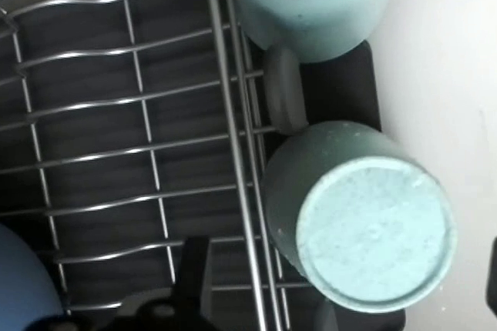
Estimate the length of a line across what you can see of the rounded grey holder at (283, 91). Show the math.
Physical size ≈ 3.8 cm
Edges: (276, 45), (290, 134)
Size in the image = sqrt((290 - 276)^2 + (134 - 45)^2) = 90 px
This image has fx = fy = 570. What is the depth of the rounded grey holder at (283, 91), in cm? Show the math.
Distance from the camera = focal length * physical size / size in the image = 570 * 3.8 / 90 = 24.1 cm
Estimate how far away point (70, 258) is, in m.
0.352
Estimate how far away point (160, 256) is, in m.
0.362
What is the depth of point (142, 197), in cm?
35.9
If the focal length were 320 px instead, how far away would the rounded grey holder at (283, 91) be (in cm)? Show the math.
Distance from the camera = focal length * physical size / size in the image = 320 * 3.8 / 90 = 13.5 cm
